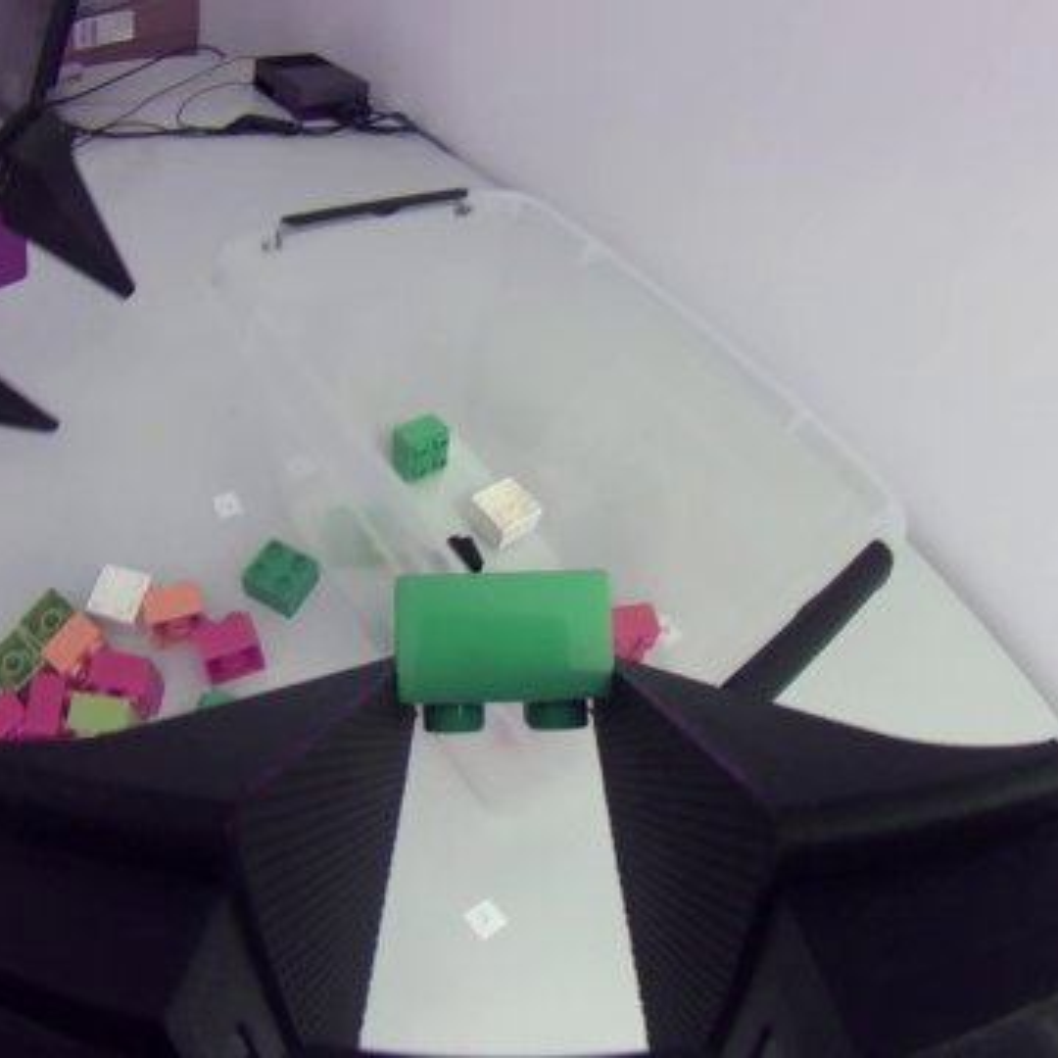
Measured across, the green brick comes to 19 mm.
The z-distance from the camera to the container is 294 mm.
The distance between the lens and the green brick is 96 mm.
